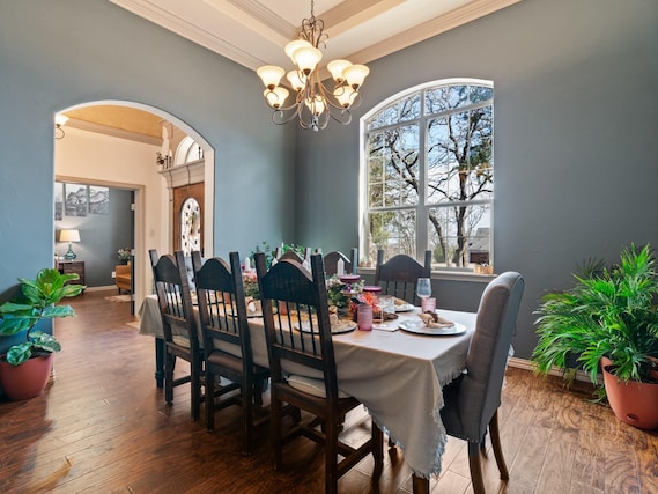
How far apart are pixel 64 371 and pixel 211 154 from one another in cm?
270

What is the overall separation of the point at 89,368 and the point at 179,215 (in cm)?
287

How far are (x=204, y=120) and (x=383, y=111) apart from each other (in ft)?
7.35

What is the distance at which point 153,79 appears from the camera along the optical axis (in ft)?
11.5

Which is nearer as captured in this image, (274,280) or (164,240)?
(274,280)

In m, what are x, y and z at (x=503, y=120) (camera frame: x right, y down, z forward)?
(1.72, -1.25, 3.47)

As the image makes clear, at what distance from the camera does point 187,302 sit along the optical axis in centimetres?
215

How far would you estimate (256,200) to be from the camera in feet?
15.2

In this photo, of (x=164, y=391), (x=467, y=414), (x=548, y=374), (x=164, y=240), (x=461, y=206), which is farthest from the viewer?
(x=164, y=240)

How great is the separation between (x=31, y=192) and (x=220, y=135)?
2.04 m

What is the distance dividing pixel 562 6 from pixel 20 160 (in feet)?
16.0

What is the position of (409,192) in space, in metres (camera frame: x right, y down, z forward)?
(0.98, -0.66, 4.21)

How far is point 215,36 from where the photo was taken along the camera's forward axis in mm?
3922

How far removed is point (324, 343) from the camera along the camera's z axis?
1495mm

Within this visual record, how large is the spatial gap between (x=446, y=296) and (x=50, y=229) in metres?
3.84

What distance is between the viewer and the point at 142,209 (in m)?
5.88

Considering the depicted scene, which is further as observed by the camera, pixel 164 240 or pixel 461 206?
pixel 164 240

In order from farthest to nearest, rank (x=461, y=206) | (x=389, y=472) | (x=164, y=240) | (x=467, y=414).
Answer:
(x=164, y=240) > (x=461, y=206) > (x=389, y=472) > (x=467, y=414)

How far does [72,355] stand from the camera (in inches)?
136

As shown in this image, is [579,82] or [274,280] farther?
[579,82]

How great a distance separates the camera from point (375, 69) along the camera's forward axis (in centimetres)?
436

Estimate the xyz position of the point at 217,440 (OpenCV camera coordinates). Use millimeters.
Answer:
(-678, 1174, 2048)

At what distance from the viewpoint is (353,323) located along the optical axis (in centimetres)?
188
